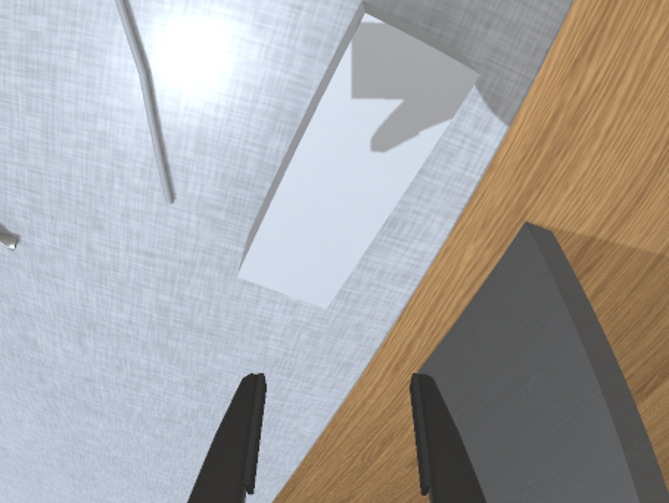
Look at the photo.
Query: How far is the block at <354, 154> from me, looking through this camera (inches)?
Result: Around 6.1 in.
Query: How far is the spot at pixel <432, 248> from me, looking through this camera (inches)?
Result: Around 8.5 in.
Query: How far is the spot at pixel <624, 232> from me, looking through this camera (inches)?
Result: Around 51.5 in.
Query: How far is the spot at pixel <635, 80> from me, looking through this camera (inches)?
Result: Around 39.3 in.
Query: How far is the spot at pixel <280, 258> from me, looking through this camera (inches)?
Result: Around 7.3 in.
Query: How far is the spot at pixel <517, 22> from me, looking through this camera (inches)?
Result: Around 5.9 in.
